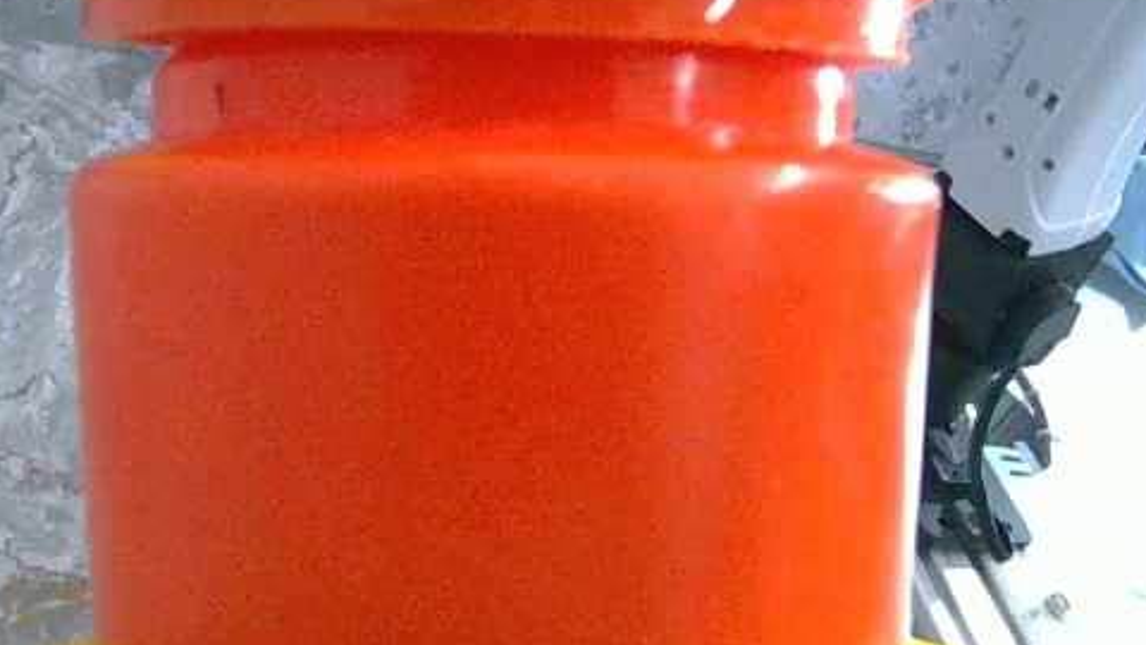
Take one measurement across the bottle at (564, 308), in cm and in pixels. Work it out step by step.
Real size: about 4.9 cm
Edge pixels: (77, 308), (927, 308)
Apparent size = 927 - 77 = 850 px
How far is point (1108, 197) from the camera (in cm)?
40.8
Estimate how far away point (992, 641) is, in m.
0.435
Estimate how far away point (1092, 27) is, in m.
0.368
